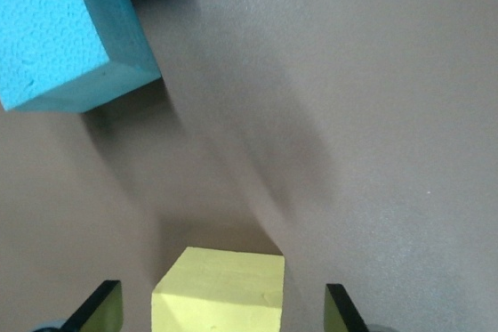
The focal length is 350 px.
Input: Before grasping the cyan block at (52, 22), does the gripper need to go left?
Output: yep
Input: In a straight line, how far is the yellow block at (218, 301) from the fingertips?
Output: ~0.4 cm
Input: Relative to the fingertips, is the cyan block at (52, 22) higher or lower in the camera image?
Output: higher
